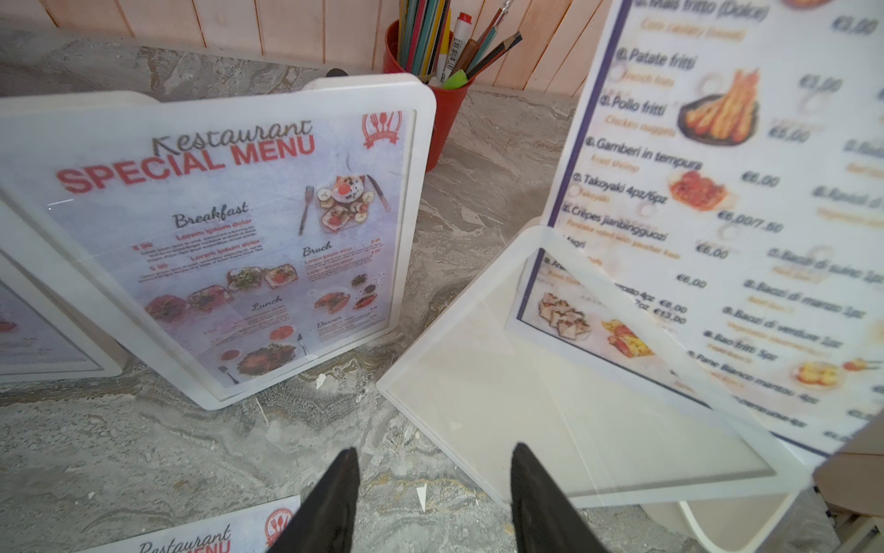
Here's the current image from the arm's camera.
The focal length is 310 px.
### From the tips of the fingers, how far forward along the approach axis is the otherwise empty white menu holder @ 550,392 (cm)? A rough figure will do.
7 cm

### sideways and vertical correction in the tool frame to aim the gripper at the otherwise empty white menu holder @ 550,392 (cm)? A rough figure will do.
right by 7 cm and down by 5 cm

